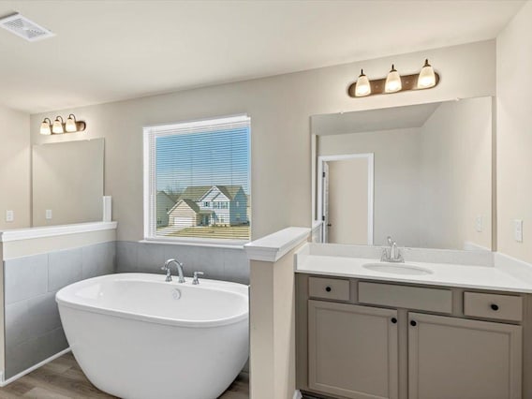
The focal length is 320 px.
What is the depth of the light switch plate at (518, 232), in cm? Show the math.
Edges: (518, 219), (518, 242)
Actual size ≈ 13.0 cm
Apparent size = 242 − 219 = 23 px
Depth = focal length × actual size / apparent size = 320 × 13.0 / 23 = 180.9 cm
